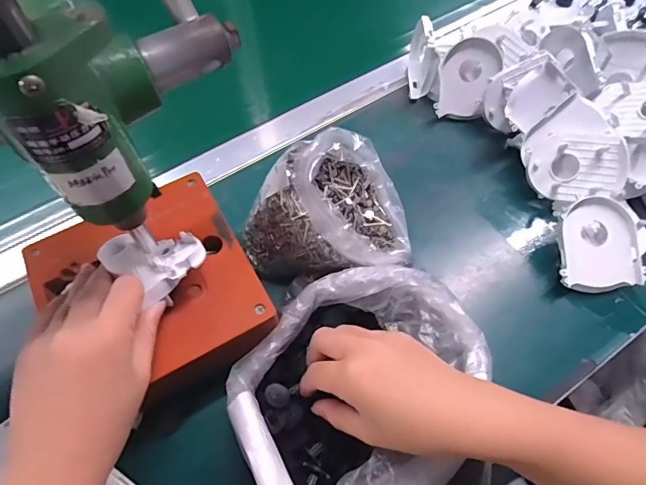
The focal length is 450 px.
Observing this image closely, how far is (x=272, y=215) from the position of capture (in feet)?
1.205

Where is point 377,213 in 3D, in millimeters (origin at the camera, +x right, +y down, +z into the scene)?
(47, -25, 383)

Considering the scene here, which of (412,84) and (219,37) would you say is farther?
(412,84)

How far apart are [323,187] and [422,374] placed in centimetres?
17.4

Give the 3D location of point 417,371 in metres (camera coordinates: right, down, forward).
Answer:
(0.059, 0.080, 0.276)

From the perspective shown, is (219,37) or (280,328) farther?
(280,328)

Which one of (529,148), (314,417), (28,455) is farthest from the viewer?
(529,148)

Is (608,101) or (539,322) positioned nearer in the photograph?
(539,322)

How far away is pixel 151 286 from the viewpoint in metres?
0.300

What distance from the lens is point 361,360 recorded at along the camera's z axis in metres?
0.278

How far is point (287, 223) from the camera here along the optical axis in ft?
1.182

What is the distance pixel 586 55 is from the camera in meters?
0.438

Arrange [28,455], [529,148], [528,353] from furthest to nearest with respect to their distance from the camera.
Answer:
[529,148]
[528,353]
[28,455]

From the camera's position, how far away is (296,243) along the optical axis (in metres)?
0.366

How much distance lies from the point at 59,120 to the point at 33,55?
0.025m

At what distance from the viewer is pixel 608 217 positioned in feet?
1.301

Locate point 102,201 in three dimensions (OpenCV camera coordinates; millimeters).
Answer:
(-113, -21, 227)

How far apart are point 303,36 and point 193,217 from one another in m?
0.895

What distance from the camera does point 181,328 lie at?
31.8 cm

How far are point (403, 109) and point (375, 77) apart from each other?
0.063m

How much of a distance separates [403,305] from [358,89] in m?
0.287

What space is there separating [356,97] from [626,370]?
1.581ft

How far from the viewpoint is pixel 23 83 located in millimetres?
164
